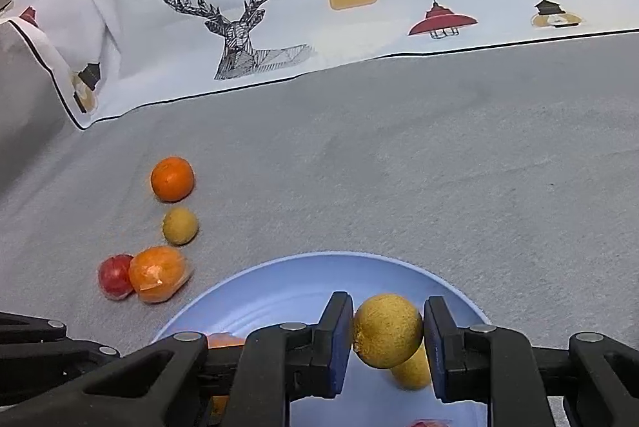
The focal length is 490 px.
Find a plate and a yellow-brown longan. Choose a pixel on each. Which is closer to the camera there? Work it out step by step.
Plate: pixel (291, 283), depth ≈ 27.4 cm
Yellow-brown longan: pixel (387, 331), depth ≈ 13.2 cm
Comparison: 13.2 < 27.4
Closer: yellow-brown longan
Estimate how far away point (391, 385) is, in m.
0.23
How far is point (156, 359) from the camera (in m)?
0.08
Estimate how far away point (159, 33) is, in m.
0.56
